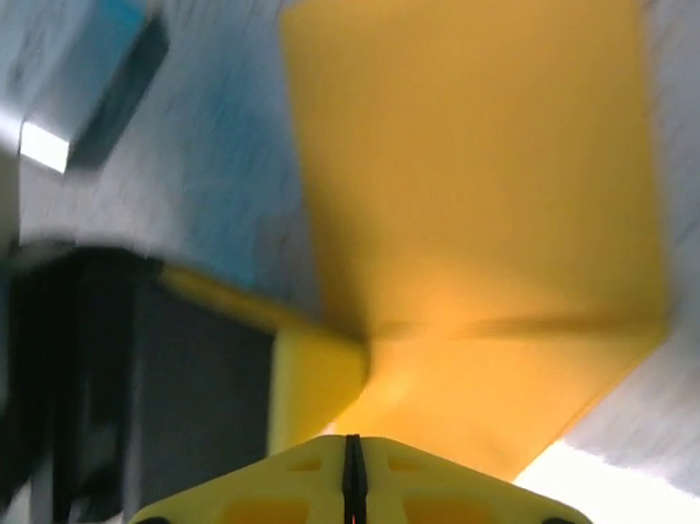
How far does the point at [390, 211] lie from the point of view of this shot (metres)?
0.149 metres.
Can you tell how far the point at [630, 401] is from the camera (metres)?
0.115 metres.
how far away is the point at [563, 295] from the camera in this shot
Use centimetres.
12.1 centimetres.
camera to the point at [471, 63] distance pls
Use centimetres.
12.9 centimetres.
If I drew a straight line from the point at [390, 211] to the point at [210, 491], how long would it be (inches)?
3.8 inches.
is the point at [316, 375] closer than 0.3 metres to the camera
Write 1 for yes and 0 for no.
1
